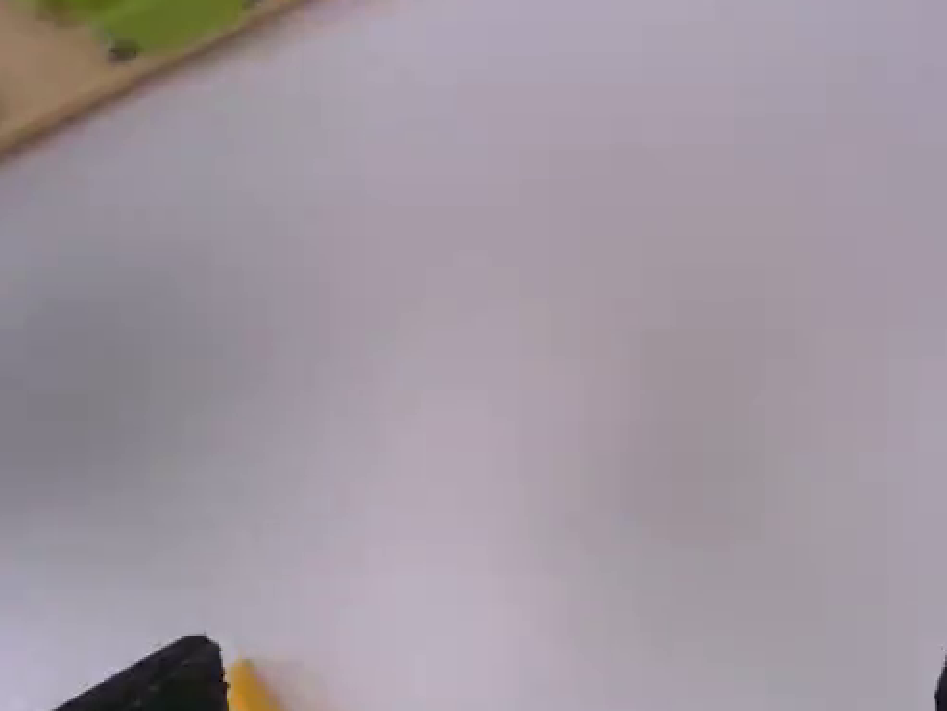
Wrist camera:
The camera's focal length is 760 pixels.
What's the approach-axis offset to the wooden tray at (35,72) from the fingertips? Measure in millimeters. 265
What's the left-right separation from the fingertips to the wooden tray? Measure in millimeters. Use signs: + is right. -228
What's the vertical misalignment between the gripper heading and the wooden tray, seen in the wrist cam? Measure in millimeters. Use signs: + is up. 60
